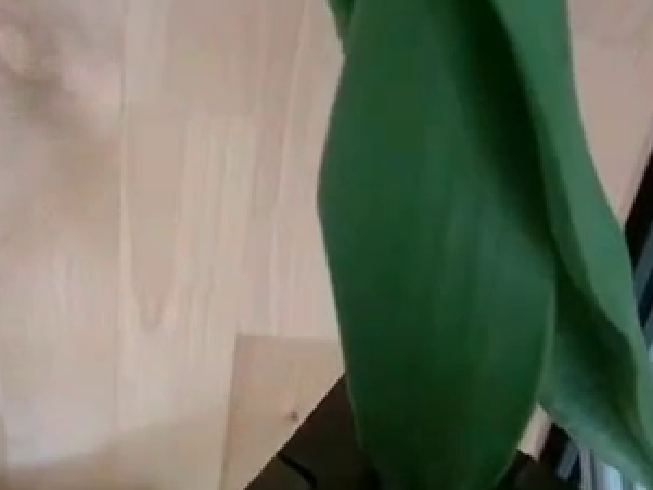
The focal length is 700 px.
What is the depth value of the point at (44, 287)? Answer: about 26.2 cm
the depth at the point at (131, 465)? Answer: about 30.0 cm
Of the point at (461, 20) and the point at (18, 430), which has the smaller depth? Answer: the point at (461, 20)
